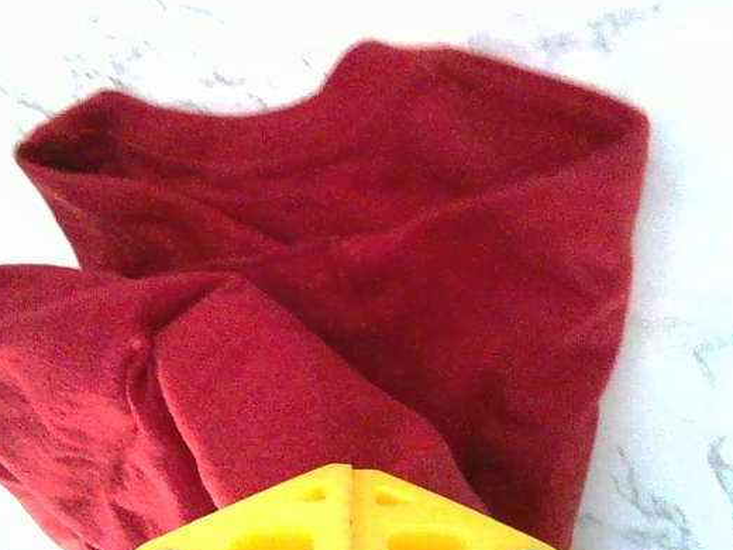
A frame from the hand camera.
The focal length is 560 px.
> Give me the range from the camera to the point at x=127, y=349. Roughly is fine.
~17 cm
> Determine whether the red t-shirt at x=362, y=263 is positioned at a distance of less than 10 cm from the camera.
No
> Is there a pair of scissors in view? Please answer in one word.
No
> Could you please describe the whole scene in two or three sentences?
A deep red garment, which looks like a t-shirt, lies loosely folded and rumpled on a white surface with grey marble-like veining. The yellow tips of a gripper reach in from the bottom edge of the view.
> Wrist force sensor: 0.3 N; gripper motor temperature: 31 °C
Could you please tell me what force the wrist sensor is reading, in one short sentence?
The wrist force sensor is reading 0.3 N.
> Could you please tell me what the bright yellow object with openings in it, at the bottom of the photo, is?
The gripper's fingers
